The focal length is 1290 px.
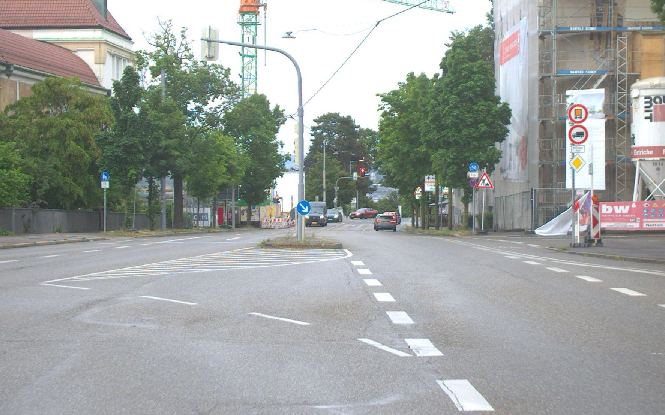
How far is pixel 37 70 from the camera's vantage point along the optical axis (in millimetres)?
76677

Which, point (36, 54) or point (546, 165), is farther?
point (36, 54)

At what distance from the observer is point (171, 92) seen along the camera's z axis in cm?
6912

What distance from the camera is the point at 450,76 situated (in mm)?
68729

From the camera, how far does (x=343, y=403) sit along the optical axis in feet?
29.9

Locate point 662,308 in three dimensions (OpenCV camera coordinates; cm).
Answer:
(436, 133, 1697)

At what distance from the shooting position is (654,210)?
53845 mm

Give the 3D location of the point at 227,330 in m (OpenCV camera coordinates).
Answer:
(-1.15, 1.33, 13.98)

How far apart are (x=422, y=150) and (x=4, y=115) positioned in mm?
25997

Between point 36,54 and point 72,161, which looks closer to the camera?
point 72,161

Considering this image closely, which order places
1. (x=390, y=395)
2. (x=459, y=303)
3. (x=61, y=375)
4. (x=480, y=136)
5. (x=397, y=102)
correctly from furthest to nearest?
(x=397, y=102), (x=480, y=136), (x=459, y=303), (x=61, y=375), (x=390, y=395)

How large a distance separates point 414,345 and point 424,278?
963cm

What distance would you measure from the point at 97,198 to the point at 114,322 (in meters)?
50.7

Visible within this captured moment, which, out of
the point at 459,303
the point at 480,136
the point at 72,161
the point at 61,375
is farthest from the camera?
the point at 72,161

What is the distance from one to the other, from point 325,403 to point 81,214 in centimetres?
5634

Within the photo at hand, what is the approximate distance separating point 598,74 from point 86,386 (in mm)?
52890

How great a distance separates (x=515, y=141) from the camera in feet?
230

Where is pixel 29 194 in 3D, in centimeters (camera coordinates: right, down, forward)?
(-1308, -57, 5557)

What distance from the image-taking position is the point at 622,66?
196 ft

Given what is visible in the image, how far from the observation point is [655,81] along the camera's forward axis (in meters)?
54.4

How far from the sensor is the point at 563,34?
6183 centimetres

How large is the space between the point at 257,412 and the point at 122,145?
53.2m

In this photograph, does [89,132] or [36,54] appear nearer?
[89,132]
